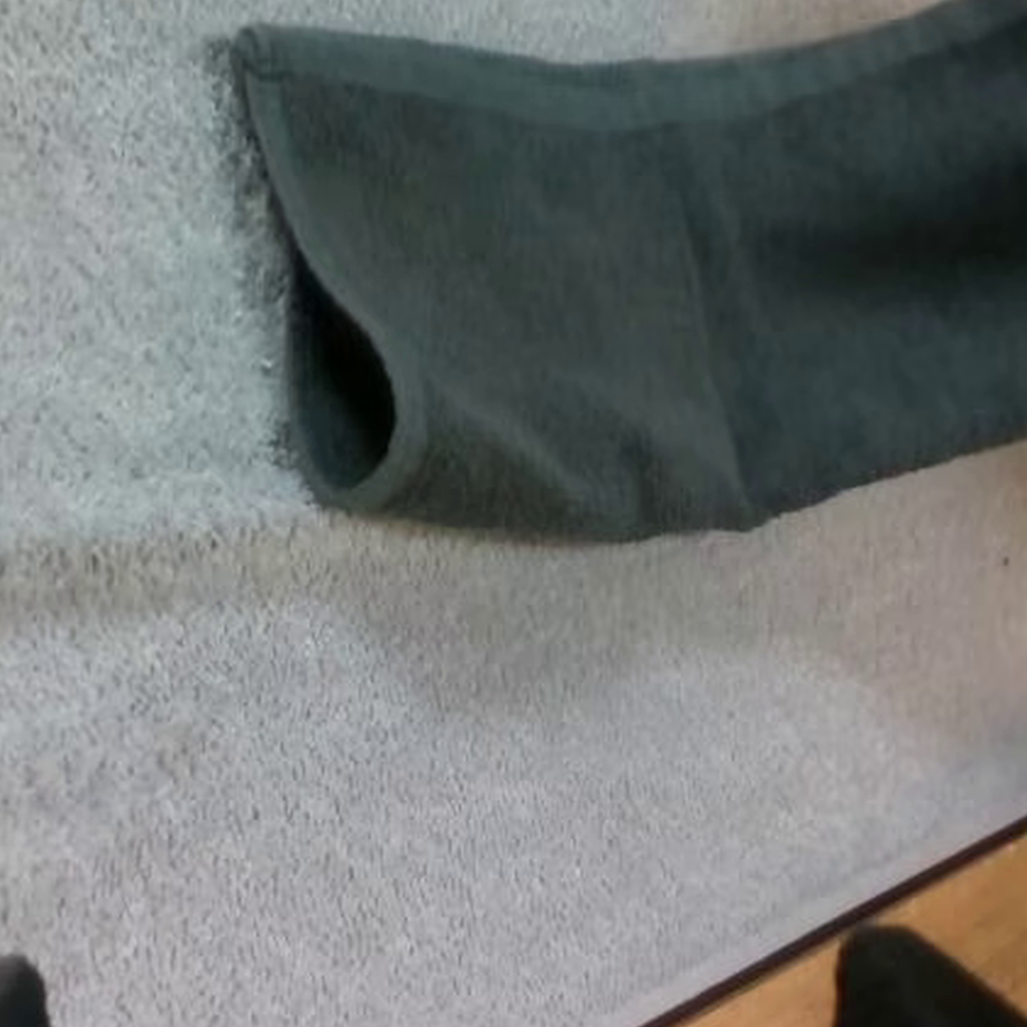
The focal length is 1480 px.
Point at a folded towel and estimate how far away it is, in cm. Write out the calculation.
Location: (667, 330)
Opposite edges: (689, 61), (748, 528)
Apparent span = sqrt((748 - 689)^2 + (528 - 61)^2) = 471 px
True span ≈ 14.5 cm
Distance from the camera = focal length * true span / apparent span = 1480 * 14.5 / 471 = 45.6 cm
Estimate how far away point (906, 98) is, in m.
0.451
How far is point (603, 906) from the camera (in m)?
0.381
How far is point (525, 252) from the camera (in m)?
0.402
